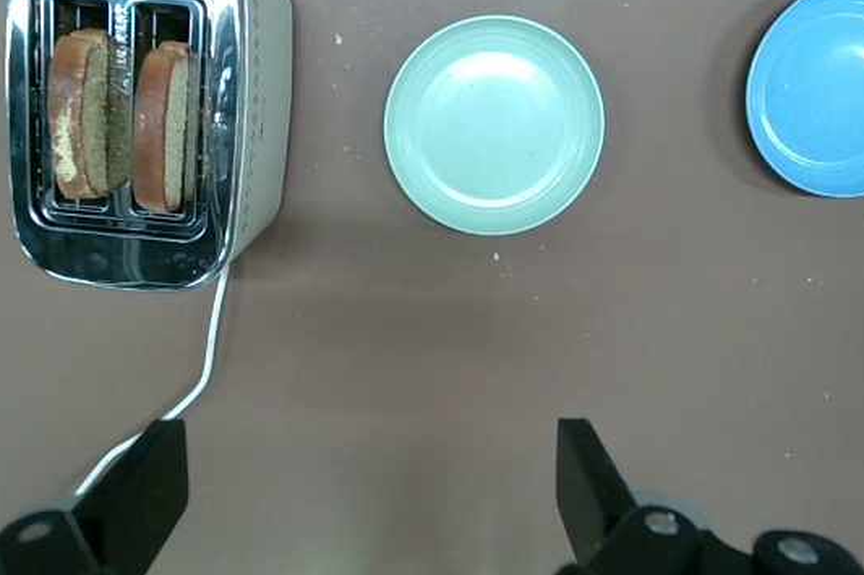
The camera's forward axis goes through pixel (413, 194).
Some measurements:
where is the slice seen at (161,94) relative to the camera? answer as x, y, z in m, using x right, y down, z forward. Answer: (-0.149, -0.059, 0.369)
